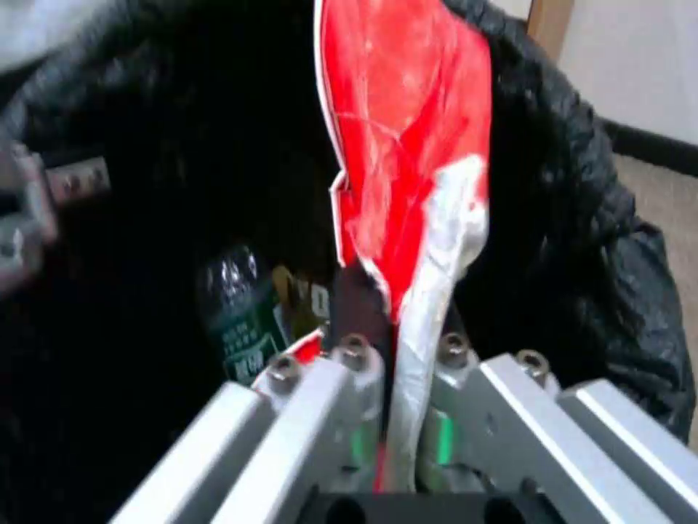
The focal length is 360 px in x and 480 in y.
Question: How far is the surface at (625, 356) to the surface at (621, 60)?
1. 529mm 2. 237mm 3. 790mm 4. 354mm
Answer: 3

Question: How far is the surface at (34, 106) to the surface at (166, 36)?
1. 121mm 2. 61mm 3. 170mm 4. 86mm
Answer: 2

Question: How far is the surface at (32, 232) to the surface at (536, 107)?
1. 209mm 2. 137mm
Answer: 1

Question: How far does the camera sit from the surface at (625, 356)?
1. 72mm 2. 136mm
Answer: 2

